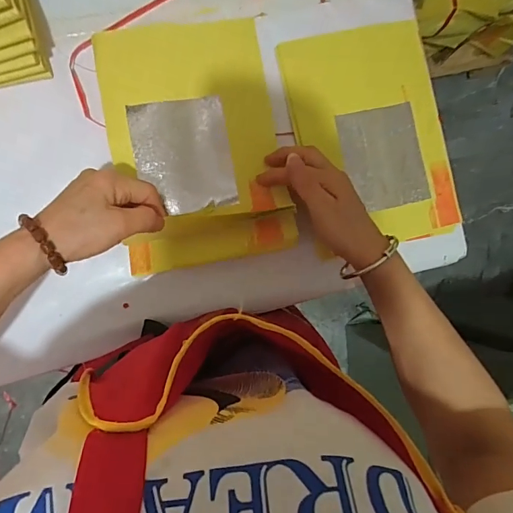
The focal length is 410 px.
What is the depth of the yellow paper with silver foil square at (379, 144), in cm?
44.0
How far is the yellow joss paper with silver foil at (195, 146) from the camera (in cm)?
38.6
